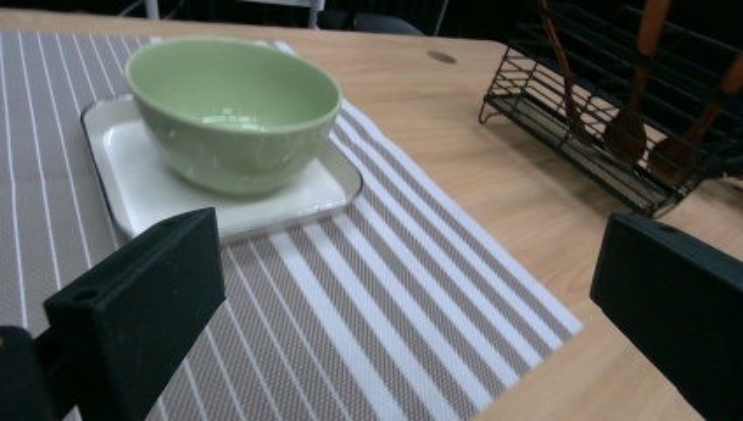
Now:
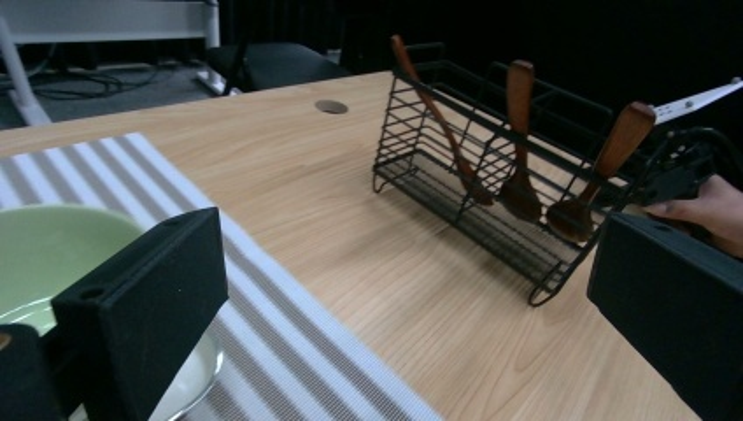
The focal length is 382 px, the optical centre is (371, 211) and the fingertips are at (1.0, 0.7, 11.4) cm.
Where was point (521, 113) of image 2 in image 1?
[654, 31]
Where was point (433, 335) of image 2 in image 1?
[528, 226]
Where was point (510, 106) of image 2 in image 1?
[644, 23]
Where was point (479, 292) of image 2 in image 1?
[571, 210]
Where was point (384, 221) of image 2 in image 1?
[487, 144]
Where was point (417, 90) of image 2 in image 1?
[547, 18]
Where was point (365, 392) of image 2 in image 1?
[471, 244]
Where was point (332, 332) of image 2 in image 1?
[443, 202]
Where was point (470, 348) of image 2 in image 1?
[560, 243]
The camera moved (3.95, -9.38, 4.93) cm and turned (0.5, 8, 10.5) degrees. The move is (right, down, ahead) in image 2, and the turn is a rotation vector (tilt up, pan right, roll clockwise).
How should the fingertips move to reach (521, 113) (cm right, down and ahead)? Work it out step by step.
Same point in image 1: (654, 31)
Lens distortion: small
With the camera's turn undone = (654, 31) rotated by (-0.5, -8, -10.5) degrees = (545, 9)
Parallax in y = 9 − 113 = -104 px
Pixels from centre = 9 − 211 = -202 px
Depth = (focal length × move down − pixels from centre × move ahead) ÷ parallax = (382 × (-9.38) − (-202) × 4.93) ÷ (-104) = (-3583.16 − (-995.86)) ÷ (-104) = -2587.3 ÷ (-104) = 24.9 cm
Right of the camera = (x − centre x) × depth ÷ focal length = (521 − 371) × 24.9 ÷ 382 = 9.8 cm
Down from the camera = (y − centre y) × depth ÷ focal length = (113 − 211) × 24.9 ÷ 382 = -6.4 cm
Offset = (right, down, depth) − fingertips = (9.8, -6.4, 24.9) − (1.0, 0.7, 11.4) = (8.8, -7.1, 13.5) cm
Between the fingers? no
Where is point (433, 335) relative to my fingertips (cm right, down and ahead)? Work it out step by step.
Same point in image 1: (528, 226)
Lens distortion: small
With the camera's turn undone = (528, 226) rotated by (-0.5, -8, -10.5) degrees = (469, 206)
Parallax in y = 206 − 335 = -129 px
Pixels from centre = 206 − 211 = -5 px
Depth = (focal length × move down − pixels from centre × move ahead) ÷ parallax = (382 × (-9.38) − (-5) × 4.93) ÷ (-129) = (-3583.16 − (-24.65)) ÷ (-129) = -3558.51 ÷ (-129) = 27.6 cm
Right of the camera = (x − centre x) × depth ÷ focal length = (433 − 371) × 27.6 ÷ 382 = 4.5 cm
Down from the camera = (y − centre y) × depth ÷ focal length = (335 − 211) × 27.6 ÷ 382 = 9.0 cm
Offset = (right, down, depth) − fingertips = (4.5, 9.0, 27.6) − (1.0, 0.7, 11.4) = (3.5, 8.3, 16.2) cm
Between the fingers? no
